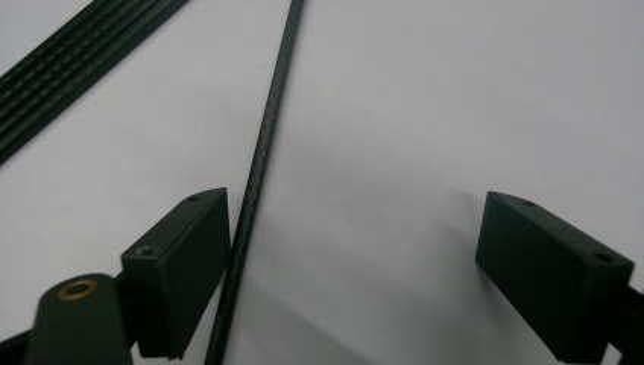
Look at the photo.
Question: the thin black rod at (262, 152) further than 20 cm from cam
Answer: nope

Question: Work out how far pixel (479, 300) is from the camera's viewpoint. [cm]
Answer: roughly 10 cm

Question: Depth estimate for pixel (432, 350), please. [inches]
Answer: roughly 4 in

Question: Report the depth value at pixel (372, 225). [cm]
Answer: roughly 11 cm

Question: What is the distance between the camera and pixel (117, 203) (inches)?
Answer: roughly 4 in

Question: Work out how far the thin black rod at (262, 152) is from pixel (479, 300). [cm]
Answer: roughly 9 cm

